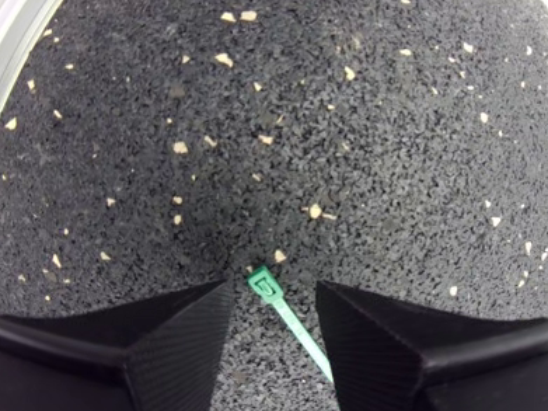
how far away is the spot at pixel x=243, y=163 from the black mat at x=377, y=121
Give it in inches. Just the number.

2.2

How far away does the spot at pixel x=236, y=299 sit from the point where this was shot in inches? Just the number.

4.8

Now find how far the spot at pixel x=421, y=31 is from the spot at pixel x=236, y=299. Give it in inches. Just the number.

5.7

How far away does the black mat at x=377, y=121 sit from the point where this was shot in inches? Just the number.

4.8

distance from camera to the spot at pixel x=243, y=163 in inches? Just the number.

4.7

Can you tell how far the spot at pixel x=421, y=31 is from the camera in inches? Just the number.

4.7

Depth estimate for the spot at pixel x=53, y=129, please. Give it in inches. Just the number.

4.5

